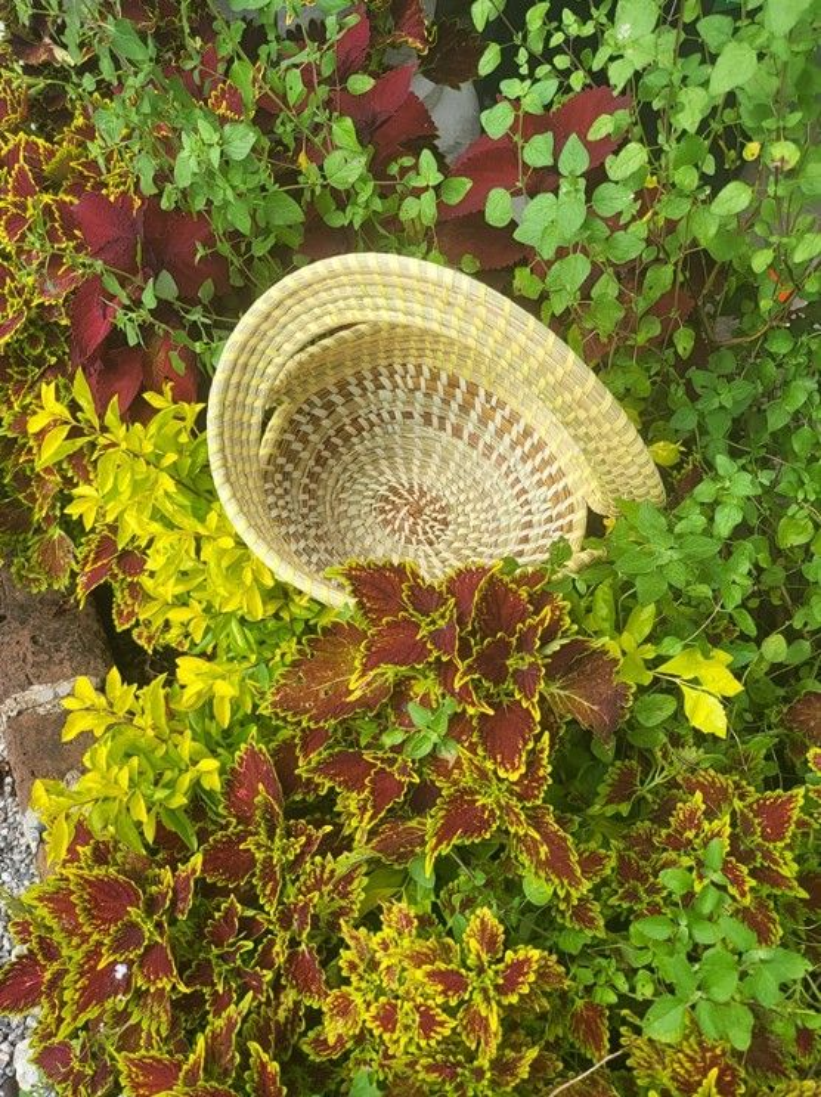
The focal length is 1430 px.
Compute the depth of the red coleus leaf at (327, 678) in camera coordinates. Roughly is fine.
around 938 mm
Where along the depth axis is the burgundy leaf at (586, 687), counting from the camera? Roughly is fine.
around 899 mm
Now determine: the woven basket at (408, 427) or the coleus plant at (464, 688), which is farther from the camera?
the woven basket
